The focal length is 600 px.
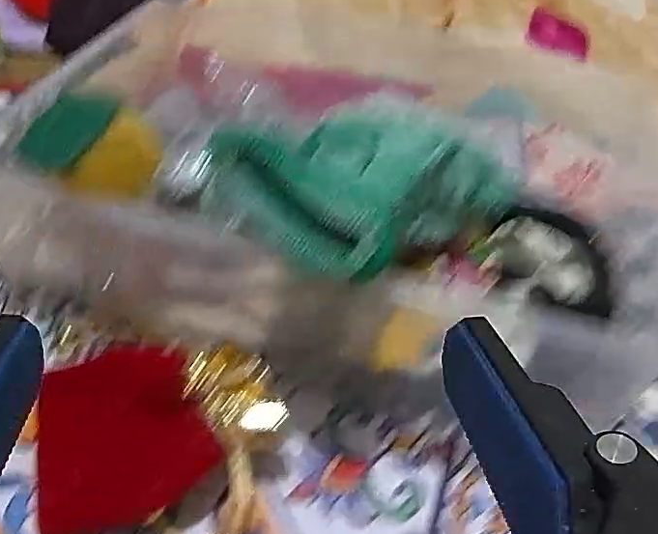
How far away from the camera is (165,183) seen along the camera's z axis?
7.87 inches

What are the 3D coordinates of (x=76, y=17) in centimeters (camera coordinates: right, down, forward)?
(-36.6, -36.1, 76.5)

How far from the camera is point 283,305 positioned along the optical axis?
177mm

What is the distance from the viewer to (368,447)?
20.3 centimetres

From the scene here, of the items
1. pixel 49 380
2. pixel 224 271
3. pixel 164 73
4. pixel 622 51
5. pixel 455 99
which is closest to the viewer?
pixel 224 271

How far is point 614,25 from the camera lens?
0.665m

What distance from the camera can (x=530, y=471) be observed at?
0.082 meters

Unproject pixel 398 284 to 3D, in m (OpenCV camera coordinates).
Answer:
(0.018, 0.005, 0.156)

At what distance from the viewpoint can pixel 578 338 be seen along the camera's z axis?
0.146 metres

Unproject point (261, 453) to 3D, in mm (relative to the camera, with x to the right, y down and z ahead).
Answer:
(-22, 65, 200)

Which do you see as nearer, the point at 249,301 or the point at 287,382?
the point at 249,301

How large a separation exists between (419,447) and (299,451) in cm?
4.2

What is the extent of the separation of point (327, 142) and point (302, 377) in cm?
8.1

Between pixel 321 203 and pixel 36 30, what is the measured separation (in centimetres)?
105.7

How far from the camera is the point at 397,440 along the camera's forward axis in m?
0.204

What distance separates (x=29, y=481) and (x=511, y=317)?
0.547 ft

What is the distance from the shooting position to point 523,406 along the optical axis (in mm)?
91

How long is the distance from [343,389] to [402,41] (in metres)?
0.161

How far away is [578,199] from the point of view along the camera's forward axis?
28.3 centimetres

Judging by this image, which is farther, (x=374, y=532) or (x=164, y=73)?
(x=164, y=73)

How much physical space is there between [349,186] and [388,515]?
10.8cm

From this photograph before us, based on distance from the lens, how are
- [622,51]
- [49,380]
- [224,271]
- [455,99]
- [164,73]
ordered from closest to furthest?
[224,271] → [49,380] → [455,99] → [164,73] → [622,51]

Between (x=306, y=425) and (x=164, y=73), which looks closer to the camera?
(x=306, y=425)
